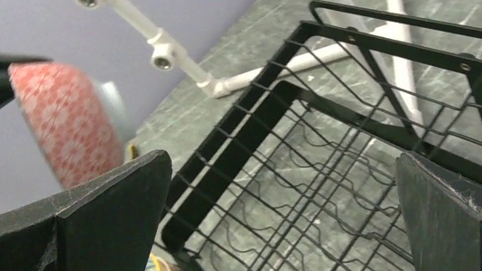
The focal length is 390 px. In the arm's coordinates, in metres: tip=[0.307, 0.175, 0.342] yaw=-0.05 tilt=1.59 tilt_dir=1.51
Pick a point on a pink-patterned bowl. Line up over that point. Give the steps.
Pink-patterned bowl: pixel (74, 111)
Going straight down, the gripper lands: below the image
Offset right in the image ≈ -0.158 m
Offset up in the image ≈ 0.084 m
Image right, in the arm's axes = (cos(yaw), sin(yaw)) = (cos(-0.05), sin(-0.05)) = (0.999, -0.050)
Image up, in the arm's axes = (-sin(yaw), cos(yaw)) = (0.050, 0.999)
Move = offset right × image right + offset up × image up = -0.158 × (0.999, -0.050) + 0.084 × (0.050, 0.999) = (-0.154, 0.092) m
Target = tip + move = (0.307, 0.175) + (-0.154, 0.092) = (0.153, 0.267) m
Length of the move = √((-0.154)² + 0.092²) = 0.179 m
Lined up before moving (within 0.02 m)? 0.179 ≥ 0.02, so no
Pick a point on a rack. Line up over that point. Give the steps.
Rack: pixel (323, 228)
Going straight down, the gripper lands: below the image
Offset right in the image ≈ -0.133 m
Offset up in the image ≈ 0.134 m
Image right, in the arm's axes = (cos(yaw), sin(yaw)) = (cos(-0.05), sin(-0.05)) = (0.999, -0.050)
Image up, in the arm's axes = (-sin(yaw), cos(yaw)) = (0.050, 0.999)
Move = offset right × image right + offset up × image up = -0.133 × (0.999, -0.050) + 0.134 × (0.050, 0.999) = (-0.126, 0.141) m
Target = tip + move = (0.307, 0.175) + (-0.126, 0.141) = (0.181, 0.316) m
Length of the move = √((-0.126)² + 0.141²) = 0.189 m
Lined up before moving (within 0.02 m)? 0.189 ≥ 0.02, so no
